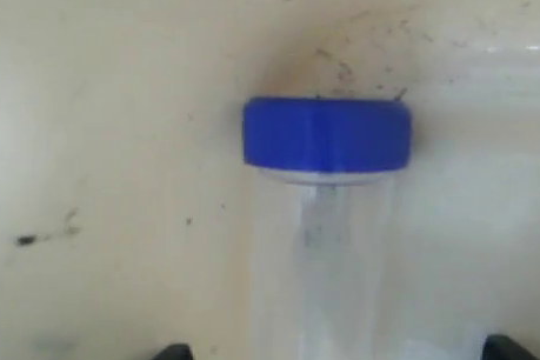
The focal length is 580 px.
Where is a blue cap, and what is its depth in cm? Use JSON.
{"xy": [326, 133], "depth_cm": 9.6}
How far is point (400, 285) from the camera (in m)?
0.130
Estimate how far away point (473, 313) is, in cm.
12.4
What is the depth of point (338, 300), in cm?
13.2
